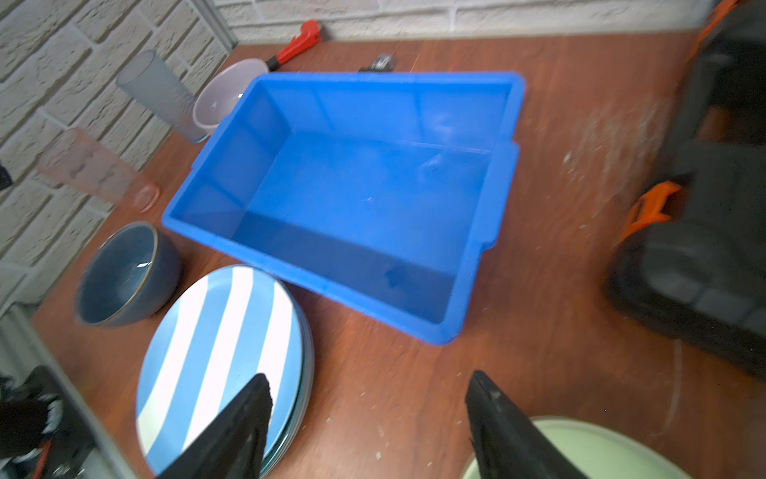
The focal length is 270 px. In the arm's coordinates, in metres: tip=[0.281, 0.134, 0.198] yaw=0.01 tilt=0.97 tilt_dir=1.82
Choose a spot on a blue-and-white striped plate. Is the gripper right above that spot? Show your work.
Blue-and-white striped plate: at (227, 335)
Going straight down, the gripper lands at: (429, 379)
Offset right in the picture ~ -0.235 m
Offset up in the picture ~ 0.045 m
Picture right, in the arm's axes = (cos(yaw), sin(yaw)) = (cos(0.01), sin(0.01)) = (1.000, 0.010)
Picture up, in the arm's axes = (-sin(yaw), cos(yaw)) = (-0.010, 1.000)
Move = offset right * picture right + offset up * picture up = -0.235 * (1.000, 0.010) + 0.045 * (-0.010, 1.000) = (-0.235, 0.043) m
New position = tip + move = (0.281, 0.134) + (-0.235, 0.043) = (0.046, 0.177) m
Distance to move = sqrt((-0.235)**2 + 0.043**2) = 0.239 m
Lined up (within 0.02 m)? 0.239 >= 0.02, so no
